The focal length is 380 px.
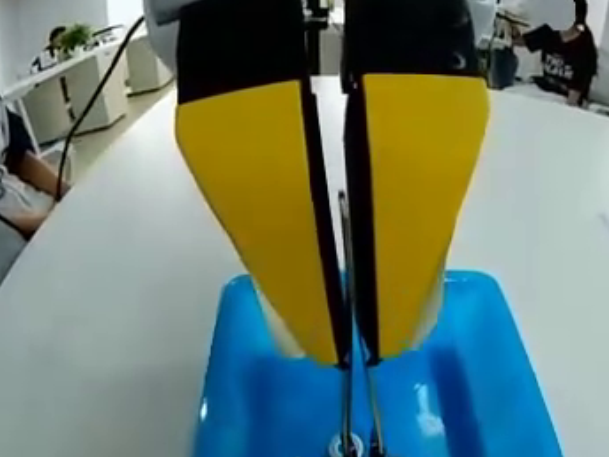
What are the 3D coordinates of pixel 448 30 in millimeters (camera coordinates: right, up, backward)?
(23, 36, -57)

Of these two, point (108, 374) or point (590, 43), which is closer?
point (108, 374)

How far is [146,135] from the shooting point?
1.593 feet

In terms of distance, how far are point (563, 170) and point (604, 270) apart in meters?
0.186

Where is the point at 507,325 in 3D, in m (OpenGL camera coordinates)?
(0.086, -0.039, -0.139)

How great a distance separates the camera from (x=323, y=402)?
0.162 meters

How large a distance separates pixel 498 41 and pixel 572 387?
86.49 inches

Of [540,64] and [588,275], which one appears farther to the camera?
[540,64]

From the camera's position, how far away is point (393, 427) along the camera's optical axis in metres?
0.148

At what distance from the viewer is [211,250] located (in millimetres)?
265

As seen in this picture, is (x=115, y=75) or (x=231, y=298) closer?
(x=231, y=298)

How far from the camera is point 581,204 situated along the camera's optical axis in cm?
30.4

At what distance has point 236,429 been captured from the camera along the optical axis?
0.433 ft

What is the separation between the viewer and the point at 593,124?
55.1 cm

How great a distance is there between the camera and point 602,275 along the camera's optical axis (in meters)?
0.222

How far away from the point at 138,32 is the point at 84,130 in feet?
3.994

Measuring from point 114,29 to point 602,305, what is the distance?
477.0 centimetres

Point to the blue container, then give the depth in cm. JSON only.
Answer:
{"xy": [500, 395], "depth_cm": 13.4}

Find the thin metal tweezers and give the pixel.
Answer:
(374,415)
